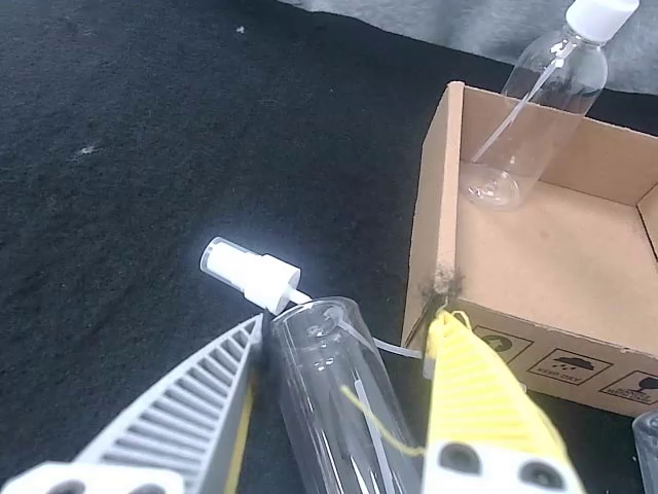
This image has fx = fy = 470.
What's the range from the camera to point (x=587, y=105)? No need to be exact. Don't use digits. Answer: Twenty-four centimetres.
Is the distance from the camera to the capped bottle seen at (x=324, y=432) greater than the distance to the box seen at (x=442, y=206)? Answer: No.
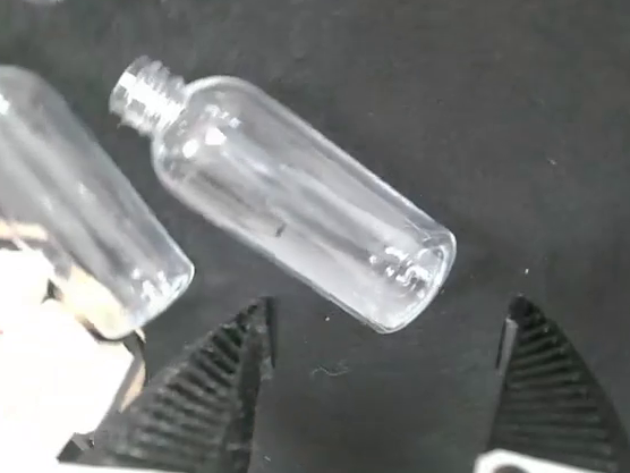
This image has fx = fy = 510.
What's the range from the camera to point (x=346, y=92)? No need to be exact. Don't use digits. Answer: Seventeen centimetres.
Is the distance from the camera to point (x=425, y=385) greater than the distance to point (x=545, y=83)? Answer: Yes.
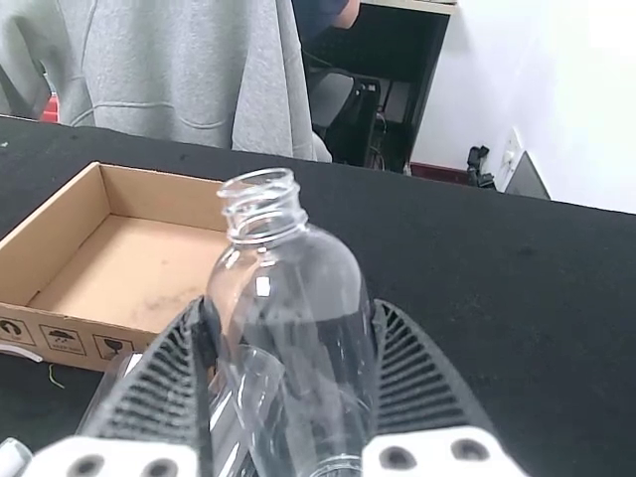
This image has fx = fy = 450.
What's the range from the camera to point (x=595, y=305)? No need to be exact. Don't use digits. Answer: Thirty-six centimetres.
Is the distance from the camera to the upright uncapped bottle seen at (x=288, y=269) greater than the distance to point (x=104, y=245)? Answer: No.
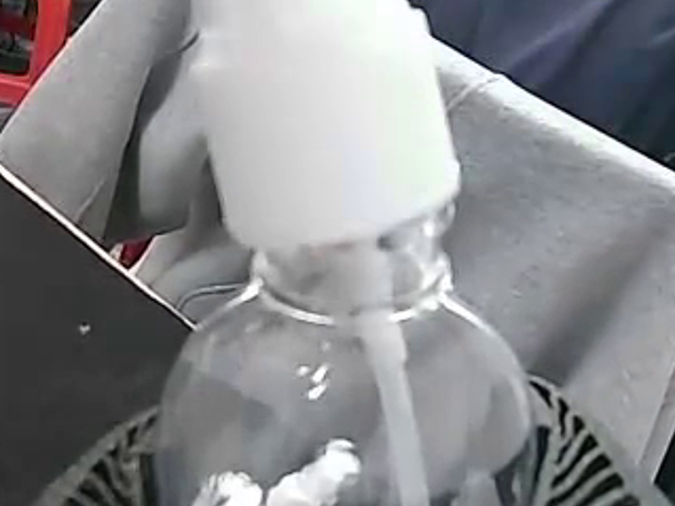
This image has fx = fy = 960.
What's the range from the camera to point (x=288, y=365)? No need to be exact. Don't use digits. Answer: Eleven centimetres.
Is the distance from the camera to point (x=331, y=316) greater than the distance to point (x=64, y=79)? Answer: No.
